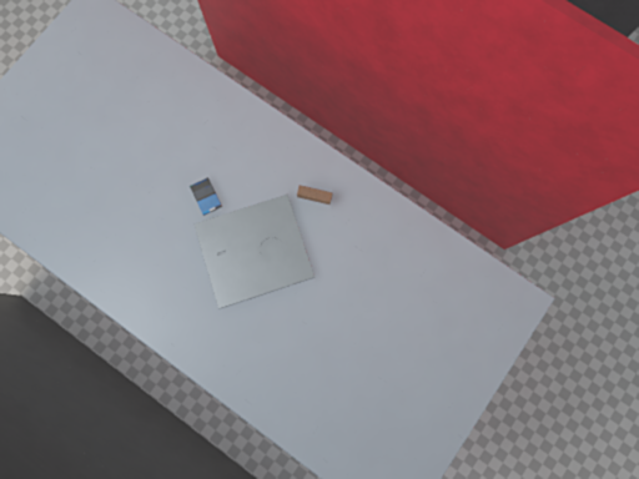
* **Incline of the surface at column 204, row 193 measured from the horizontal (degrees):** 0
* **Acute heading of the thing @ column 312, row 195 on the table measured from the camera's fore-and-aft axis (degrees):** 77
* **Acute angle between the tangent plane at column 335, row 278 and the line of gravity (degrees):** 90
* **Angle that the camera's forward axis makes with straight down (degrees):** 10
